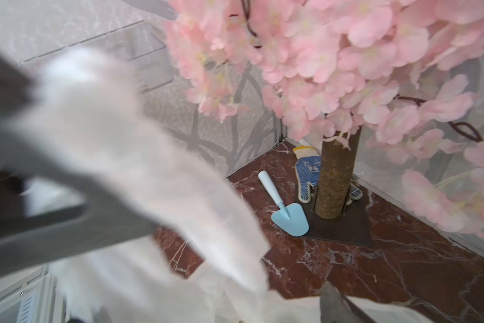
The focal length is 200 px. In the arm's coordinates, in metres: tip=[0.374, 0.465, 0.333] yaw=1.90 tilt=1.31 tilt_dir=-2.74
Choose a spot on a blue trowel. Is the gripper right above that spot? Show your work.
Blue trowel: at (289, 218)
Going straight down, the gripper lands at: (220, 293)
Error right in the image ≈ 0.088 m
Error up in the image ≈ 0.252 m
Image right, in the arm's axes = (cos(yaw), sin(yaw)) = (cos(1.90), sin(1.90)) = (-0.323, 0.946)
Image up, in the arm's axes = (-sin(yaw), cos(yaw)) = (-0.946, -0.323)
Move = error right * image right + error up * image up = 0.088 * (-0.323, 0.946) + 0.252 * (-0.946, -0.323) = (-0.267, 0.002) m
Goal = tip + move = (0.374, 0.465) + (-0.267, 0.002) = (0.107, 0.467) m
Distance to move = sqrt((-0.267)^2 + 0.002^2) = 0.267 m
Lined up (within 0.02 m)? 0.267 >= 0.02, so no
